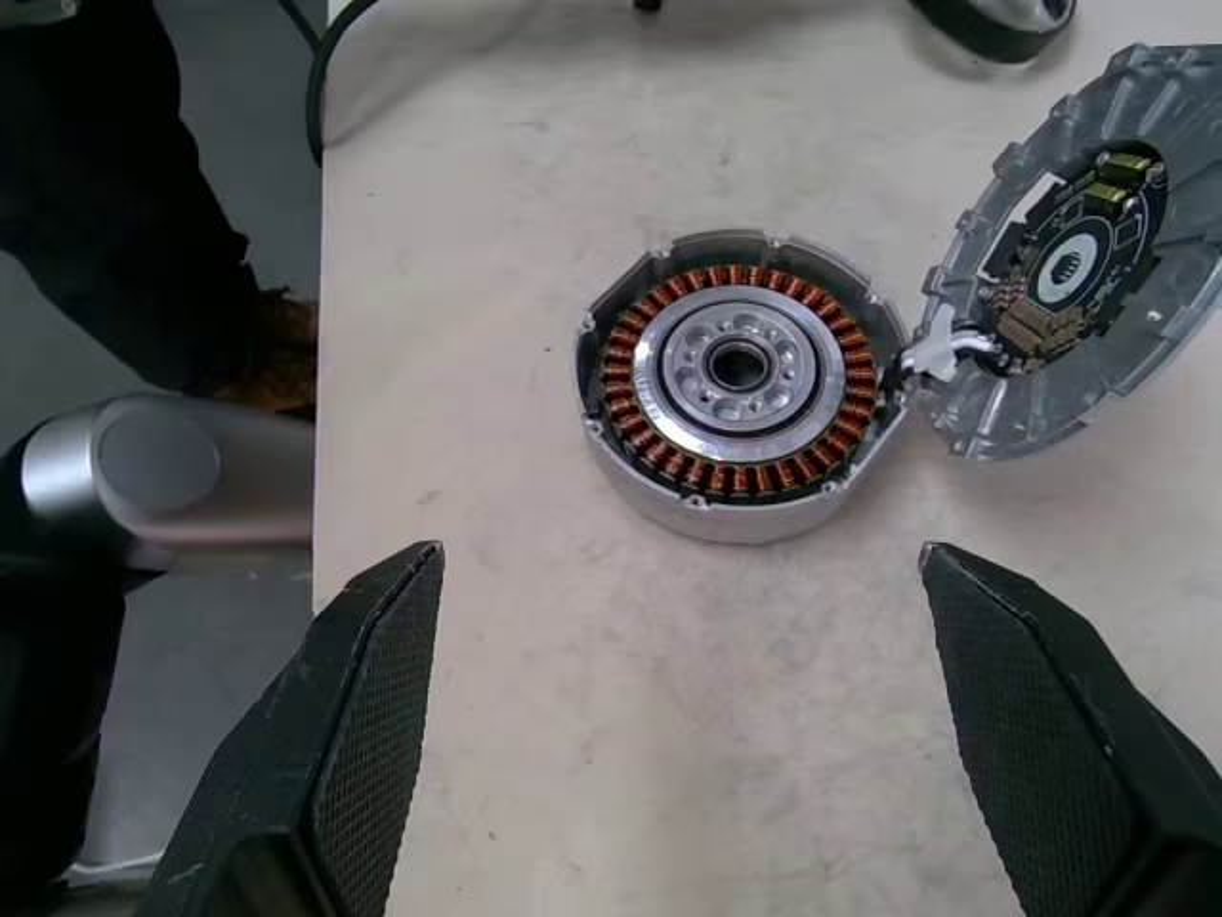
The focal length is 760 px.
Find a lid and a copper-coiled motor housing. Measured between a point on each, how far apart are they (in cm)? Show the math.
Lid: pixel (1075, 277), depth ≈ 15.7 cm
Copper-coiled motor housing: pixel (736, 354), depth ≈ 21.4 cm
Offset across the image ≈ 6.2 cm
Depth offset = 21.4 − 15.7 = 5.7 cm
Straight-line distance = √(offset across the image² + depth offset²) = √(6.2² + 5.7²) = 8.4 cm
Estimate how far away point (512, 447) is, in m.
0.228
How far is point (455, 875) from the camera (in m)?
0.175
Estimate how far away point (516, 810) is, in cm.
18.1
